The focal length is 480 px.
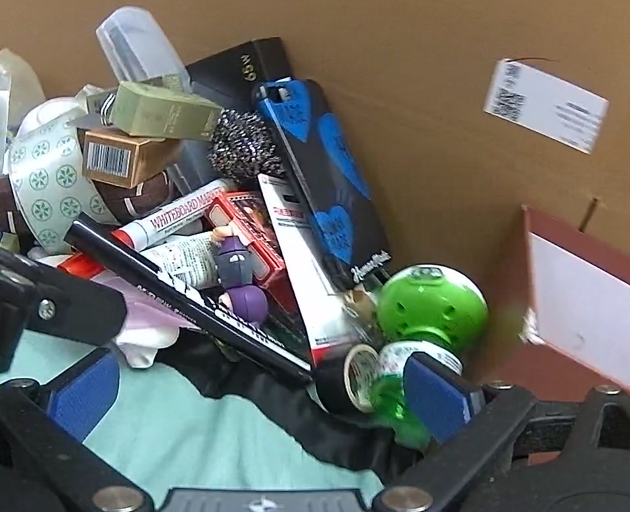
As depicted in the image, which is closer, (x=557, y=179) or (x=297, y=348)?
(x=297, y=348)

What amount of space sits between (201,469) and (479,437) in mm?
156

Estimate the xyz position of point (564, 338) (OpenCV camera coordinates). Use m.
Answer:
(0.196, 0.064, 0.346)

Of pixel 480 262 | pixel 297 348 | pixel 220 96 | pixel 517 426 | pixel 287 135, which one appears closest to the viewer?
pixel 517 426

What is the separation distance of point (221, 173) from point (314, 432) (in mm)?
171

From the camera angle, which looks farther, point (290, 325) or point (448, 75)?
point (448, 75)

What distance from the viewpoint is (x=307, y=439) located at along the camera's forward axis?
0.751 feet

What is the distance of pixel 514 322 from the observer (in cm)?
20.2

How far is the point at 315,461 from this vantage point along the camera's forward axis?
22.1cm

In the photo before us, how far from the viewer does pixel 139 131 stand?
23.3 centimetres

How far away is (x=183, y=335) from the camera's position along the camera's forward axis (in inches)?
10.39

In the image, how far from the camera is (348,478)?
21.7cm

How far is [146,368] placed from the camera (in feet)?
0.778

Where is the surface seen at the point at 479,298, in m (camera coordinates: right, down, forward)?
(0.088, 0.023, 0.255)

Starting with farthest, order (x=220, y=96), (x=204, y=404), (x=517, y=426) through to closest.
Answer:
1. (x=220, y=96)
2. (x=204, y=404)
3. (x=517, y=426)

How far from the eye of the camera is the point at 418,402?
0.132 meters

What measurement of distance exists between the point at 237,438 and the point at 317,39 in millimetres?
269

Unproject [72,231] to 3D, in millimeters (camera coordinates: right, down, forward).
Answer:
(-108, -11, 202)

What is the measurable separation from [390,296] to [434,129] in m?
0.134

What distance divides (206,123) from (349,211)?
0.106 metres

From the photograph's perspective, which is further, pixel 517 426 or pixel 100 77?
pixel 100 77

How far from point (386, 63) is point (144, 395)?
260 mm

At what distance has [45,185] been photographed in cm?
23.6
